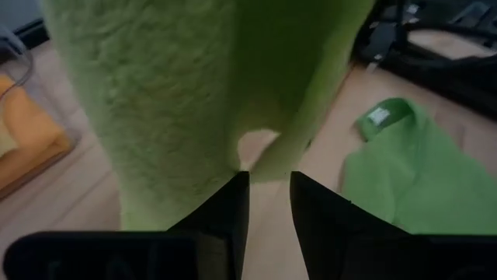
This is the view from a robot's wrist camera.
**Question:** To move the white tag at pixel <380, 113> closer to the middle of the picture, which way would it have to go, left or right?
Options: right | left
**Answer:** left

**Question:** Suppose a robot must pull the yellow cloth at pixel <39, 135>, not push it, so it lines up with the image centre. Which side of the yellow cloth at pixel <39, 135> should the gripper hold, right or left?
Options: right | left
**Answer:** right

**Question:** The white tag at pixel <380, 113> should sit in the middle of the final image. Trimming is not allowed, only adding canvas: which side, right or left?
Options: left | right
**Answer:** right

